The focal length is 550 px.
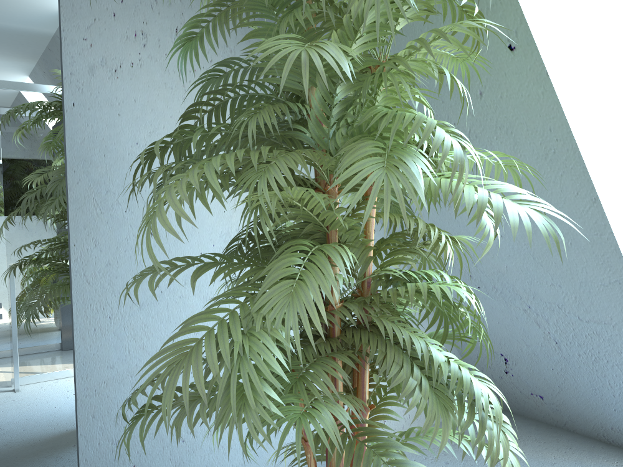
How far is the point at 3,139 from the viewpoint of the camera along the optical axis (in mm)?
1824

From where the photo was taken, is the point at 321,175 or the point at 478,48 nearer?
the point at 321,175

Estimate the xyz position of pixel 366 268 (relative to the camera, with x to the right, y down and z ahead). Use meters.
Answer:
(0.12, 0.08, 1.23)

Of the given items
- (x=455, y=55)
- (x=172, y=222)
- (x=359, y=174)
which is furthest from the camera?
(x=172, y=222)

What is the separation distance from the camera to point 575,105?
5.52ft

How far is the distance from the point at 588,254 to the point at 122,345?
1710mm

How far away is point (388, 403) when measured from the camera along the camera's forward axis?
52.0 inches

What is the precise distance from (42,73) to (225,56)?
2.29 ft

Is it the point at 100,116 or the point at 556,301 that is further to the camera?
the point at 556,301

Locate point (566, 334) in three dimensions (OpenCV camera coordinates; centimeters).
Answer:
(107, 42, 232)

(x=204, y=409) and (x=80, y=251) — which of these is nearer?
(x=204, y=409)

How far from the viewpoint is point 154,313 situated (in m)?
2.10

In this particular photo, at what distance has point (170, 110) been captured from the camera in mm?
2124

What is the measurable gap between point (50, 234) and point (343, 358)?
50.6 inches

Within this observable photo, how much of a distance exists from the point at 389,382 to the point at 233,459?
128cm

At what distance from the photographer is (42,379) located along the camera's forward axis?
1.90 metres

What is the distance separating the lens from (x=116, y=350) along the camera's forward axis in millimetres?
2019

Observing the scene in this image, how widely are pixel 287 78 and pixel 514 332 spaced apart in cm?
180

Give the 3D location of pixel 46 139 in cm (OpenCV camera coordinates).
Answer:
(-91, -32, 190)

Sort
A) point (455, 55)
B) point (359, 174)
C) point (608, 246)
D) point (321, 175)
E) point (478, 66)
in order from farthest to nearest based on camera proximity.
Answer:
point (608, 246)
point (478, 66)
point (455, 55)
point (321, 175)
point (359, 174)

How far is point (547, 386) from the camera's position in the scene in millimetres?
2674

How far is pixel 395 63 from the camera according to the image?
3.55 ft

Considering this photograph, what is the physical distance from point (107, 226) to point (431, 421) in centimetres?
142
